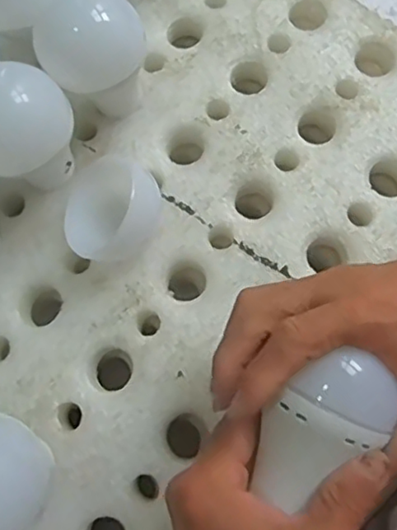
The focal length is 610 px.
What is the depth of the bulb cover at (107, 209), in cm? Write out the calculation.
Edges: (113, 155), (113, 263)
Real size ≈ 6.8 cm
Size in the image = 263 − 155 = 108 px
Depth = focal length × real size ÷ size in the image = 610 × 6.8 ÷ 108 = 38.4 cm
